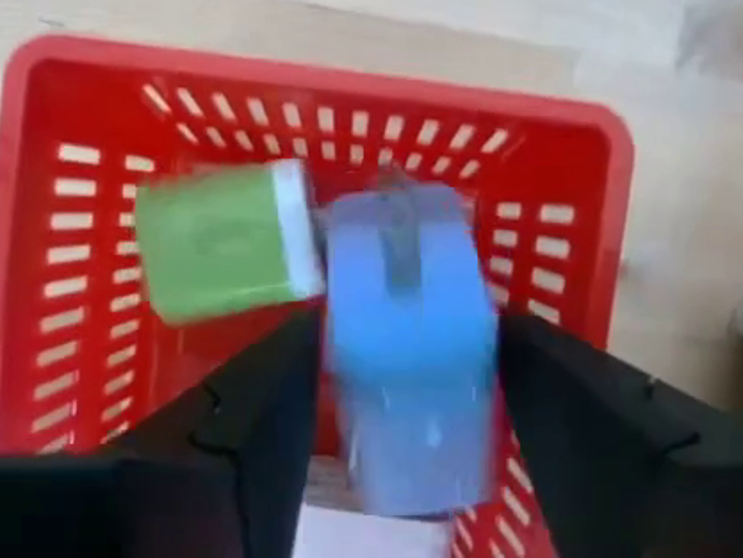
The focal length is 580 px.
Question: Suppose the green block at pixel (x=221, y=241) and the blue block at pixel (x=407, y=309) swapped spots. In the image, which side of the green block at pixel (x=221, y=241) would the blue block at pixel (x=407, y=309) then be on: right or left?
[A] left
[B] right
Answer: [A] left

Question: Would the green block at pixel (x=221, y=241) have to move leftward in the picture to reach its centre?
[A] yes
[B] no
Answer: [B] no

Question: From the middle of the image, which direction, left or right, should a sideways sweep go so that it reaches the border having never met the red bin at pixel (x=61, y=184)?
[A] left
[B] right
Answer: [B] right

